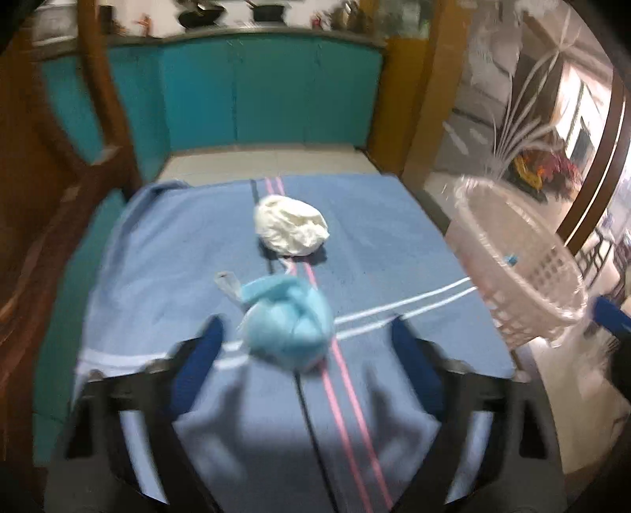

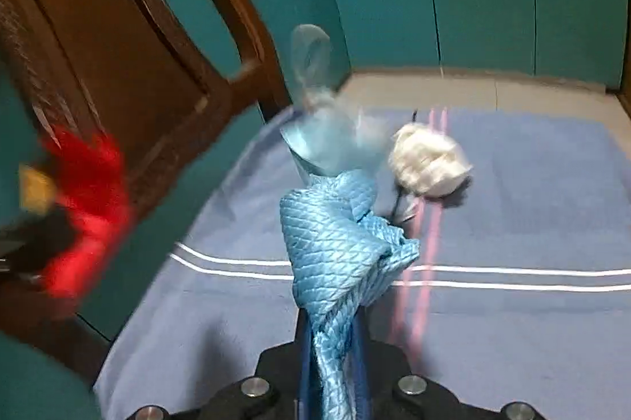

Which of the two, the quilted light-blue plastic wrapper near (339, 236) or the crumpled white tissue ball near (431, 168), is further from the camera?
crumpled white tissue ball
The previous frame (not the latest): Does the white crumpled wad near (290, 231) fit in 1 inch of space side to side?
no
